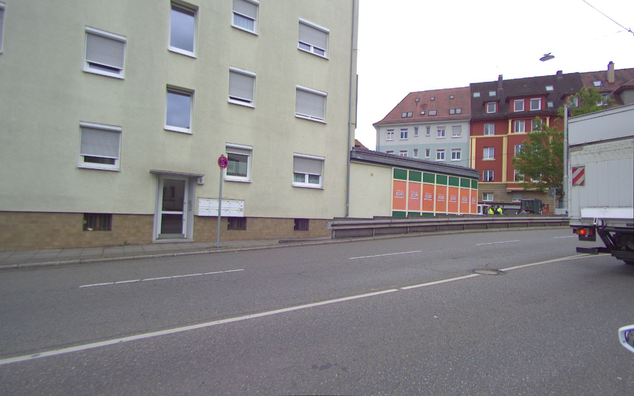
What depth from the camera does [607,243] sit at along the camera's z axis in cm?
719

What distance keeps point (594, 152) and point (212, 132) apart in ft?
37.3

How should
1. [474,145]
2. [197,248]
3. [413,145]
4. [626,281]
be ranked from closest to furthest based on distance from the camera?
[626,281] < [197,248] < [474,145] < [413,145]

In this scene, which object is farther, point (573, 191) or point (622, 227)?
point (573, 191)

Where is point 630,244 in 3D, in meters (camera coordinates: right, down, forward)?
(6.28, 0.85, 6.57)

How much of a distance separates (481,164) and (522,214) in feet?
97.8

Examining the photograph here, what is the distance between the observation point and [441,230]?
16.0 meters

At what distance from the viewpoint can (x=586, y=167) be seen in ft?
23.8

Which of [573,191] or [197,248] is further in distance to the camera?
[197,248]

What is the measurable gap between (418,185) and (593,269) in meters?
11.5

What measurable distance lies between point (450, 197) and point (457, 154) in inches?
1504

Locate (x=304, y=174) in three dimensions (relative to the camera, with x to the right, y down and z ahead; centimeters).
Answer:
(-68, -112, 1467)

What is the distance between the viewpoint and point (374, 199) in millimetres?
16775

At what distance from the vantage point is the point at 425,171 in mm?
18839

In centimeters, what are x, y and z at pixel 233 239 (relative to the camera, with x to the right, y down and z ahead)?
(-317, 140, 1205)

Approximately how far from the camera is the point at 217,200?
12130mm

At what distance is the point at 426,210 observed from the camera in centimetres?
1887

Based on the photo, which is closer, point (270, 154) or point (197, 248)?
point (197, 248)

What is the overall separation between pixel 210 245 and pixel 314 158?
636 centimetres

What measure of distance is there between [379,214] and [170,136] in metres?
8.91

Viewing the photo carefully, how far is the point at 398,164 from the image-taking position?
17588 millimetres

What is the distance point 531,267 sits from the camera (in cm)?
737

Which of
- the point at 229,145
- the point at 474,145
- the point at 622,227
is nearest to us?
the point at 622,227
